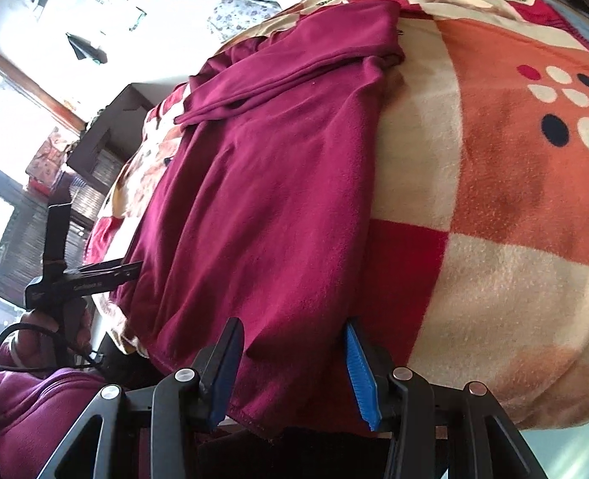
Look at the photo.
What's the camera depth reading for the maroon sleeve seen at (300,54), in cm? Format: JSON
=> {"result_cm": 28.9}
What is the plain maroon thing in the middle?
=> It is a piece of maroon clothing, apparently a long-sleeved top.
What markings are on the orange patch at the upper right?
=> Cream, red and dark spots
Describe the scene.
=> A maroon garment lies over a bed-like surface covered with a patchwork-patterned cloth in cream, orange and red. Black gripper fingers reach in from the bottom edge. At the left, a person's hand holds a black device with a cable.
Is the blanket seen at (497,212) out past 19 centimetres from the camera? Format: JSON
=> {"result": false}
